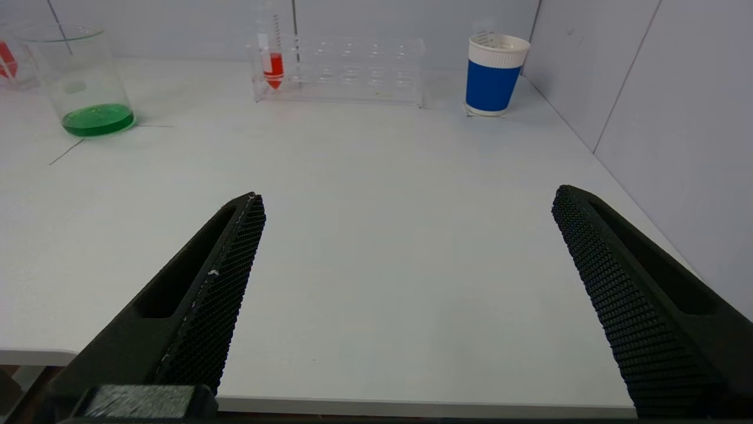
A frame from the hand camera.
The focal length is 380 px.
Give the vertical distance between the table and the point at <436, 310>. About 0.0 cm.
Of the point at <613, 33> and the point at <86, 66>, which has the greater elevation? The point at <613, 33>.
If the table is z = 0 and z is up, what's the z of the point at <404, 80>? About 3.2 cm.
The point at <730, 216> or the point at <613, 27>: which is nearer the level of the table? The point at <730, 216>.
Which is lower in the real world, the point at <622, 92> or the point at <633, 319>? The point at <622, 92>.
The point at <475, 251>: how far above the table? About 0.0 cm.
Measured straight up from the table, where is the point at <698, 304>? About 15.3 cm.
